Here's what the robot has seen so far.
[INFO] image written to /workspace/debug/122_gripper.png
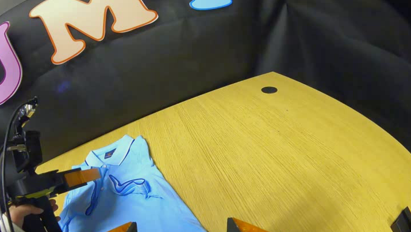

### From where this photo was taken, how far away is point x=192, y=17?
The camera depth at point x=192, y=17 is 55.1 centimeters.

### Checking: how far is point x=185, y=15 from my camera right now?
Seen from the camera, point x=185, y=15 lies at a depth of 54.0 centimeters.

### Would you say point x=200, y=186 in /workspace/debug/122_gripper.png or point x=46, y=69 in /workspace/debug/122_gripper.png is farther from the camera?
Of point x=200, y=186 in /workspace/debug/122_gripper.png and point x=46, y=69 in /workspace/debug/122_gripper.png, the more remote from the camera is point x=46, y=69 in /workspace/debug/122_gripper.png.

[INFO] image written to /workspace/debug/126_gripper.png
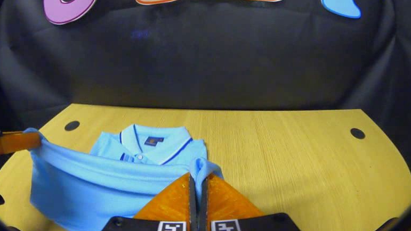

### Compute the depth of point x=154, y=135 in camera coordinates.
The range from the camera to point x=154, y=135 is 39.2 centimeters.

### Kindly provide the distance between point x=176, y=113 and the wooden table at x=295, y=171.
The wooden table at x=295, y=171 lies at a distance from point x=176, y=113 of about 34.4 centimeters.

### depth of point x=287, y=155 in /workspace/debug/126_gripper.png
Seen from the camera, point x=287, y=155 in /workspace/debug/126_gripper.png lies at a depth of 30.9 centimeters.

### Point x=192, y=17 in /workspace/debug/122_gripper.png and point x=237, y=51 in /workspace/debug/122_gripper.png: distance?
The distance of point x=192, y=17 in /workspace/debug/122_gripper.png from point x=237, y=51 in /workspace/debug/122_gripper.png is about 22.8 centimeters.

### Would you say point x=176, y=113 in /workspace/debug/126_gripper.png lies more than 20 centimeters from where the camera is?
yes

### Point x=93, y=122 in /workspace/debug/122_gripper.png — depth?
Relative to the camera, point x=93, y=122 in /workspace/debug/122_gripper.png sits at a depth of 55.8 centimeters.

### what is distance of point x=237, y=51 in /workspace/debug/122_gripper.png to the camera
The estimated depth of point x=237, y=51 in /workspace/debug/122_gripper.png from the camera is 67.7 centimeters.

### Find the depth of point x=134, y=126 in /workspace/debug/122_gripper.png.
The distance between the lens and point x=134, y=126 in /workspace/debug/122_gripper.png is 58.8 centimeters.

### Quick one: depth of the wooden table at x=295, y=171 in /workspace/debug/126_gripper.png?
The wooden table at x=295, y=171 in /workspace/debug/126_gripper.png lies at roughly 27.1 centimeters from the camera.

